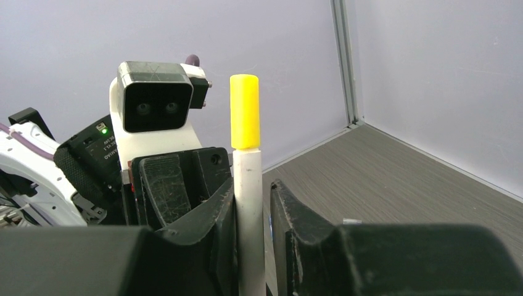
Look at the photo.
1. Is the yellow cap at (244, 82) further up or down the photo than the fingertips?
In the photo, the yellow cap at (244, 82) appears further up.
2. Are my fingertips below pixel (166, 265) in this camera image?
No.
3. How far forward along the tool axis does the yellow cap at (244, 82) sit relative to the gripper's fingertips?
Looks like 0.7 centimetres.
